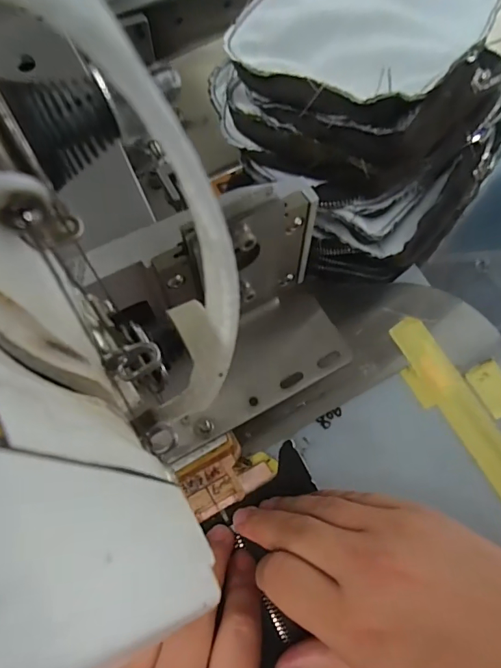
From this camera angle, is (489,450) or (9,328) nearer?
(9,328)

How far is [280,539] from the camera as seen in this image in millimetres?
215

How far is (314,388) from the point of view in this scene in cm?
29.1

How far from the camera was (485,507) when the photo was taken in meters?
0.262

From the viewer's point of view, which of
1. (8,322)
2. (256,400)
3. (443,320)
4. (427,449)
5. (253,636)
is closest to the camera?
(8,322)

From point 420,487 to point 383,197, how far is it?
0.178 metres

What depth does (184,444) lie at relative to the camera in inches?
9.59

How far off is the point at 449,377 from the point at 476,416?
30mm

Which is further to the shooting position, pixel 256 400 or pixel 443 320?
pixel 443 320

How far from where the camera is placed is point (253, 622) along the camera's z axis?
0.688 ft

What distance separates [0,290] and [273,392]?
0.196 m

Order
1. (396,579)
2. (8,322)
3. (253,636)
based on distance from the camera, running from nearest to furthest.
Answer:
(8,322)
(396,579)
(253,636)

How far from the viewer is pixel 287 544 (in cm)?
21.0

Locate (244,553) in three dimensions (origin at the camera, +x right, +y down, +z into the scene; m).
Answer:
(-0.003, 0.126, 0.246)

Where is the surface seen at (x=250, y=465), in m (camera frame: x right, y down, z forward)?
(0.000, 0.082, 0.272)

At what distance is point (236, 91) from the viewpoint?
283 millimetres

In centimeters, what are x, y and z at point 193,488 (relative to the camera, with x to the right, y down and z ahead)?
(-3.0, 8.5, 24.0)

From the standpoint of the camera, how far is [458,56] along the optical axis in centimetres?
24.7

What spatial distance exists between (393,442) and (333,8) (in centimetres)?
25.7

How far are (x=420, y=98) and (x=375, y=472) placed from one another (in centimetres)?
20.9

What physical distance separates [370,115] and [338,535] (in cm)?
20.4

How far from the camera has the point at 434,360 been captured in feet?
0.984

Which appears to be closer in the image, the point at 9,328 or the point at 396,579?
the point at 9,328
